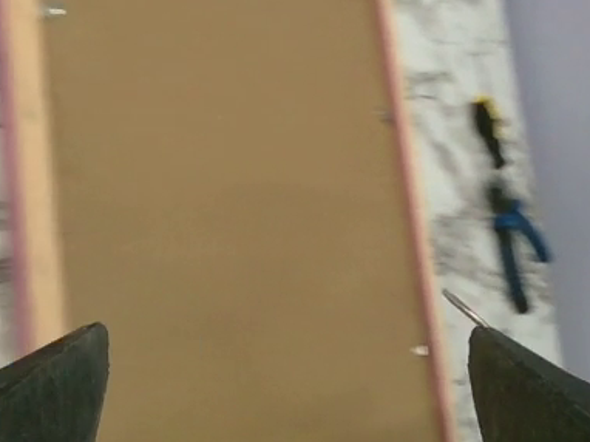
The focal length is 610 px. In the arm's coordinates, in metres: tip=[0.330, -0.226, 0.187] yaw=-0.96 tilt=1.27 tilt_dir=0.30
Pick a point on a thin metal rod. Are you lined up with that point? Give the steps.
Thin metal rod: at (453, 299)
Spot straight below the gripper: (24, 380)
Gap right in the picture ≈ 0.382 m
Gap up in the picture ≈ 0.098 m
Picture right, in the arm's axes = (cos(yaw), sin(yaw)) = (cos(-0.96), sin(-0.96)) = (0.574, -0.819)
Picture up, in the arm's axes = (-sin(yaw), cos(yaw)) = (0.819, 0.574)
Move = gap right × picture right + gap up × picture up = 0.382 × (0.574, -0.819) + 0.098 × (0.819, 0.574) = (0.300, -0.257) m
Target = tip + move = (0.330, -0.226) + (0.300, -0.257) = (0.630, -0.483) m
Distance to move = √(0.300² + (-0.257)²) = 0.395 m
Lined up (within 0.02 m)? 0.395 ≥ 0.02, so no
